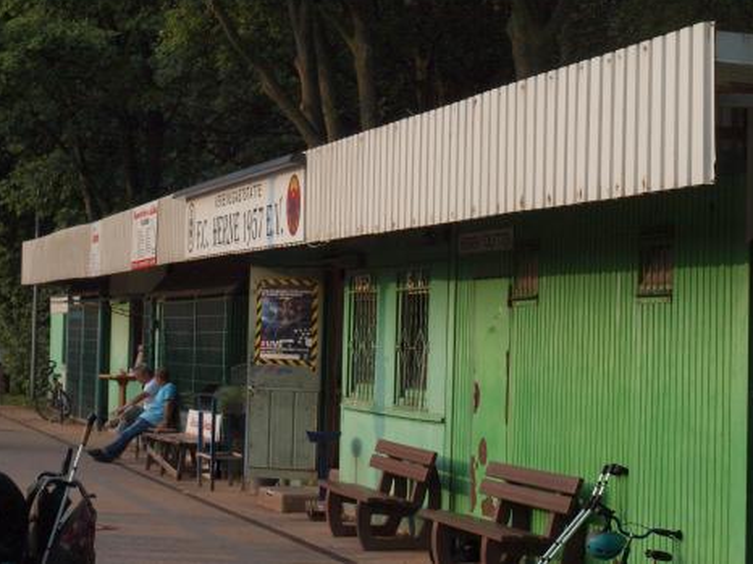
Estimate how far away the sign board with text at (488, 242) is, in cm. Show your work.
Endpoints: (457, 244), (512, 238)
Real size ≈ 41.2 cm
Apparent size = √((512 - 457)² + (244 - 238)²) = 55 px
Focal length ≈ 1970 px
Depth = focal length · real size / apparent size = 1970 · 41.2 / 55 = 1475.7 cm
